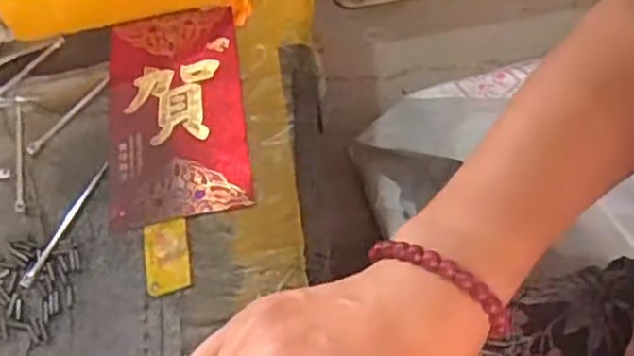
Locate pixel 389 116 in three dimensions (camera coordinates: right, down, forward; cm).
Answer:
(11.0, -9.3, 103.7)

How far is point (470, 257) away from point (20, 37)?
0.376 metres

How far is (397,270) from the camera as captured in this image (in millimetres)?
291

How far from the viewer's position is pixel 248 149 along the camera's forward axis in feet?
1.415

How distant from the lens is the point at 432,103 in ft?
3.277

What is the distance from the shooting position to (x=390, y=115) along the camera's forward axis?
104.0 cm

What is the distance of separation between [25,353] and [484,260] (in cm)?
25.1

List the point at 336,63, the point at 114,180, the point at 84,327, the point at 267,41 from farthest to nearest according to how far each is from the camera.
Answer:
the point at 336,63 > the point at 267,41 > the point at 114,180 > the point at 84,327

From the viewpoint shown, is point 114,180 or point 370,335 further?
point 114,180

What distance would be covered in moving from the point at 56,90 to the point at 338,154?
2.316 ft

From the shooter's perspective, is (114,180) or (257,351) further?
(114,180)

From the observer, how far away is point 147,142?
1.441 ft

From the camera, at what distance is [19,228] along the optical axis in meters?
0.421

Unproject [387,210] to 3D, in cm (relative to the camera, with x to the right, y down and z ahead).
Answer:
(9.6, 4.4, 93.3)

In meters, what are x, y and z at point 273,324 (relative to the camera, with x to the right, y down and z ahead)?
(-0.017, 0.058, 0.276)

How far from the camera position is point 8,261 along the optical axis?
409mm

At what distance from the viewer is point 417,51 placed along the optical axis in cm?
122.2

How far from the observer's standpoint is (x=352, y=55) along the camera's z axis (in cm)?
123.1

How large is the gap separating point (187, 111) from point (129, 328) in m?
0.143

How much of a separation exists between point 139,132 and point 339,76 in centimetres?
79.9

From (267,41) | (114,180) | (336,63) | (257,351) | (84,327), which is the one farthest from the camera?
(336,63)

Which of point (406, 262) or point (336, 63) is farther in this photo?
point (336, 63)

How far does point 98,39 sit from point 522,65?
2.344 feet
